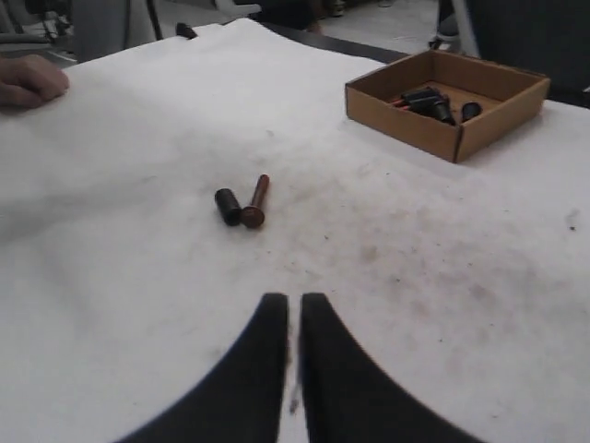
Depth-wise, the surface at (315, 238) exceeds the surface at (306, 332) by 26.1 cm.
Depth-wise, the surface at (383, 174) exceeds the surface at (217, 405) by 35.7 cm.
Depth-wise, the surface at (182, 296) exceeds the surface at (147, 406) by 6.4 cm.
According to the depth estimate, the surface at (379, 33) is 310.1 cm from the camera.
